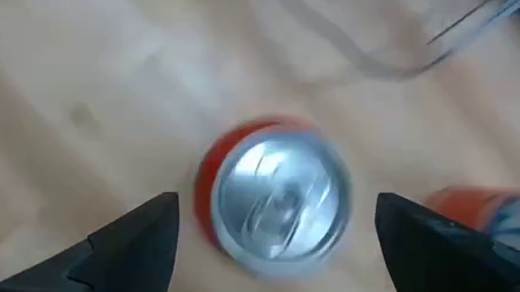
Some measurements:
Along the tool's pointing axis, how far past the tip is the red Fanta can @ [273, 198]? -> The red Fanta can @ [273, 198]: 0.091 metres.
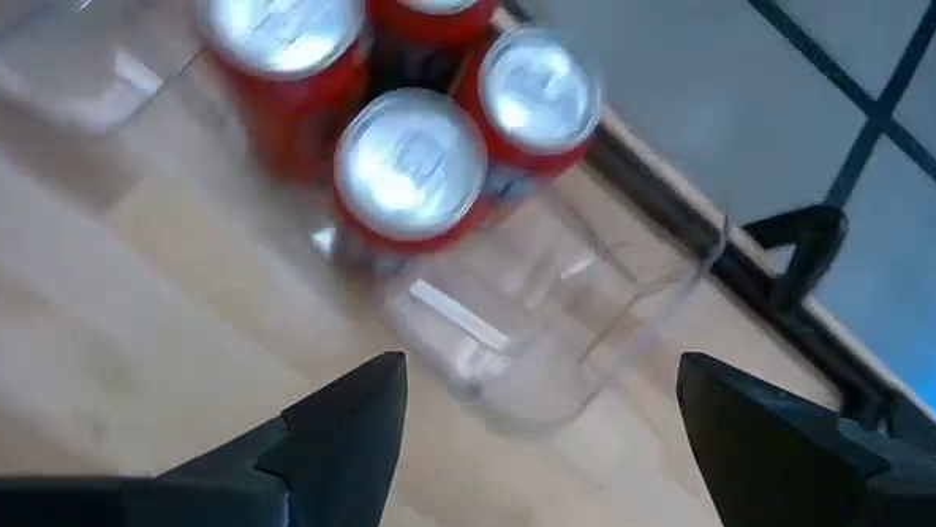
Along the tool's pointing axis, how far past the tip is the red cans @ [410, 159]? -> The red cans @ [410, 159]: 0.104 metres.
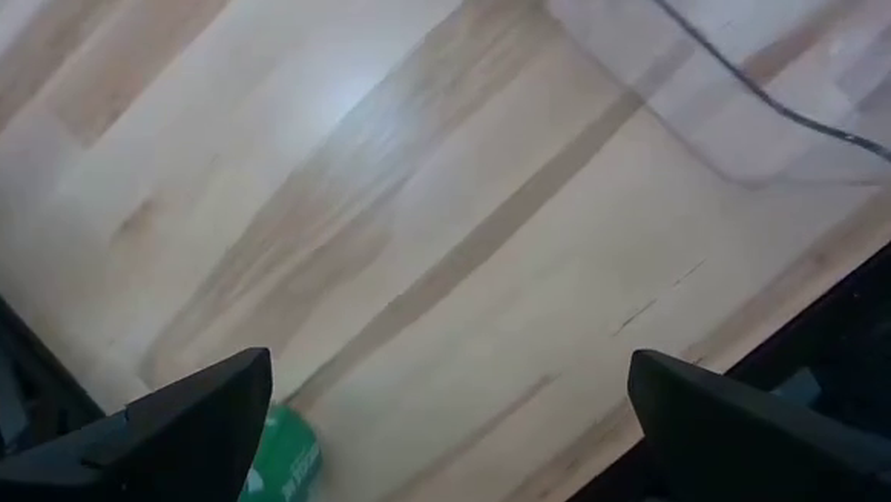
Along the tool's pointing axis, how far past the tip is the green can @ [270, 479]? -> The green can @ [270, 479]: 0.090 metres.
